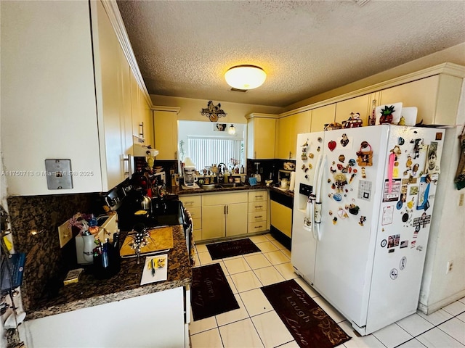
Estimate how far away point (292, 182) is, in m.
2.891
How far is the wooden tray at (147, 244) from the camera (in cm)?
135.8
